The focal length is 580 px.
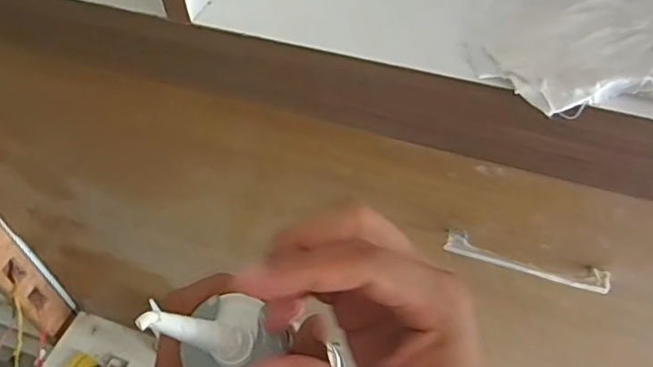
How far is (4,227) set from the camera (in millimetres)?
1263

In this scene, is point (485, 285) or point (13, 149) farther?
point (13, 149)

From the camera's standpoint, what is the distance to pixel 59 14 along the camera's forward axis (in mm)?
532

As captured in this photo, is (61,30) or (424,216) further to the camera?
(424,216)

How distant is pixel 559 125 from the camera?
0.424 m

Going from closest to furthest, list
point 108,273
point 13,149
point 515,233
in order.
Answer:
point 515,233, point 13,149, point 108,273

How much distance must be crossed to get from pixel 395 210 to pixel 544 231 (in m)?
0.179

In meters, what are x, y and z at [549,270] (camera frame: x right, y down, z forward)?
(0.270, 0.105, 0.690)

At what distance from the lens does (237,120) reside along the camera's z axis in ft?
2.304

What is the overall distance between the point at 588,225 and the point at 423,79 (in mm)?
309

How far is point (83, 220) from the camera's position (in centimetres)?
107.7

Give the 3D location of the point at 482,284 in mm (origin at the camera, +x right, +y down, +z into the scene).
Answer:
(215, 139, 787)

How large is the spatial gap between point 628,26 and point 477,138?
139mm

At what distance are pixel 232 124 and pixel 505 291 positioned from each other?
0.421m

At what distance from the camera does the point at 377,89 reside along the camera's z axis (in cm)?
45.4

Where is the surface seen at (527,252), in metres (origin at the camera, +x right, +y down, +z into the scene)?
(0.242, 0.083, 0.687)

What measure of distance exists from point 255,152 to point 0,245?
821mm

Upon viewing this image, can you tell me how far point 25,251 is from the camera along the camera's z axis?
1331 millimetres

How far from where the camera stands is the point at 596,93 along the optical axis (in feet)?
1.297

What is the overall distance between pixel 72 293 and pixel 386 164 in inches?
43.43

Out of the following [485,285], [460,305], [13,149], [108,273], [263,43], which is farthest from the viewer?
[108,273]

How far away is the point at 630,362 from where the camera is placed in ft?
2.585

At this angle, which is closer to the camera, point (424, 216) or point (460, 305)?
point (460, 305)
